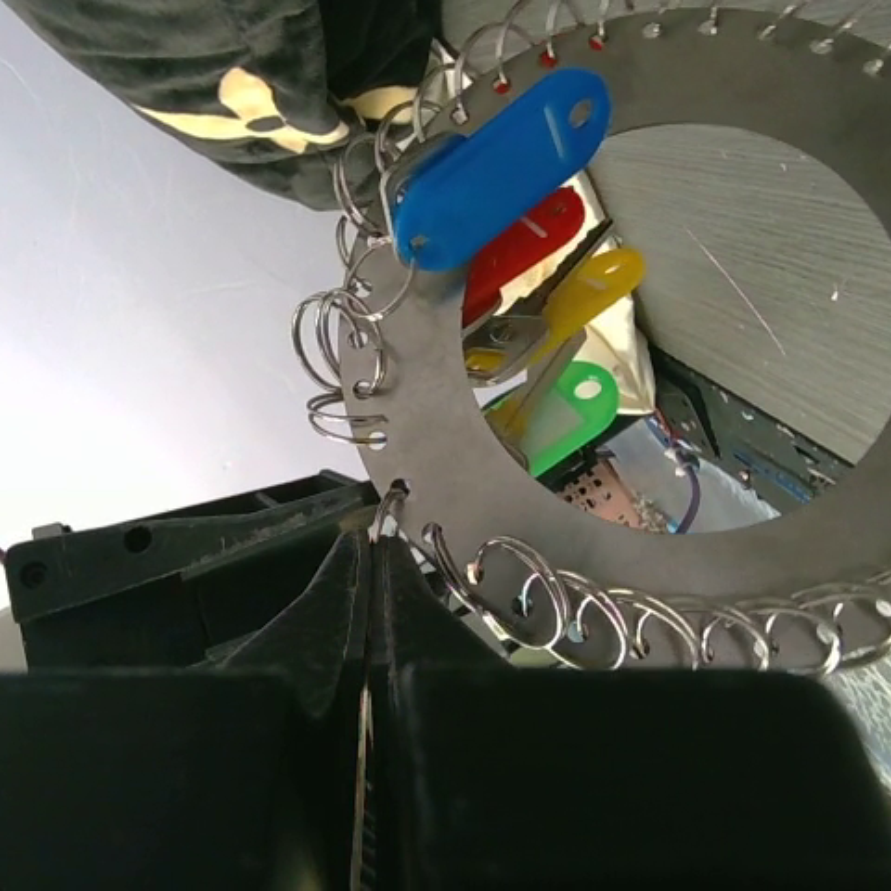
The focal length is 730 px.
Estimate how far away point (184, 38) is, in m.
0.361
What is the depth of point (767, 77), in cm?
13.2
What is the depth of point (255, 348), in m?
0.819
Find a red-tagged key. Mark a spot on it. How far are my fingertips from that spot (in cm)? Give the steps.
Where the fingertips would meet: pixel (372, 541), depth ≈ 14.9 cm
Red-tagged key: pixel (552, 223), depth ≈ 14.3 cm
Ahead = object depth - fingertip depth = 14.3 - 14.9 = -0.6 cm
Right of the fingertips ≈ 3.5 cm
Down from the fingertips ≈ -6.3 cm
Straight-line distance = √(ahead² + right² + down²) = √((-0.6)² + 3.5² + (-6.3)²) = 7.2 cm
